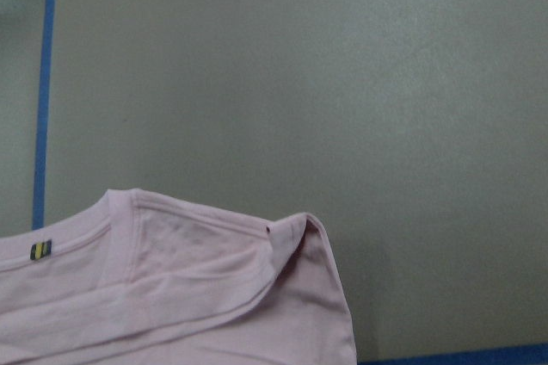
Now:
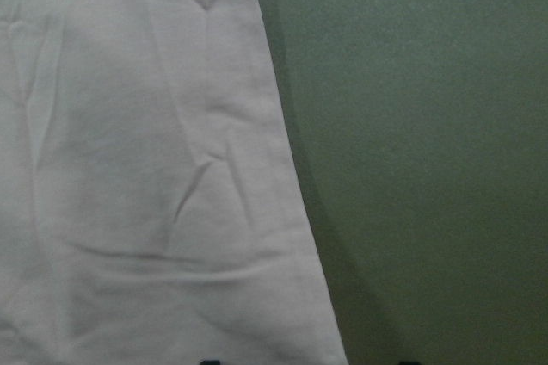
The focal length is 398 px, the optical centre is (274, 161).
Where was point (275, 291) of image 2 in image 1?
out of view
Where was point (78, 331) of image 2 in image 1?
out of view
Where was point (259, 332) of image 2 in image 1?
out of view
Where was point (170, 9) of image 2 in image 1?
out of view
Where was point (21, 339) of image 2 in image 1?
out of view
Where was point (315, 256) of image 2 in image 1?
out of view
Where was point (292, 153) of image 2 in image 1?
out of view
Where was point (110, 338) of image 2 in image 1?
out of view
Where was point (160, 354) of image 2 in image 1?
out of view
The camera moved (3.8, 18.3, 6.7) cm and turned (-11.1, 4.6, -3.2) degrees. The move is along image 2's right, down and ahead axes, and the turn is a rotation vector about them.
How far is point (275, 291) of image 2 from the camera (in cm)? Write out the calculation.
In image 1: out of view, so can't triangulate
Depth ≈ 15.0 cm
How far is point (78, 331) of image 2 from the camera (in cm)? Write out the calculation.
In image 1: out of view, so can't triangulate
Depth ≈ 15.8 cm
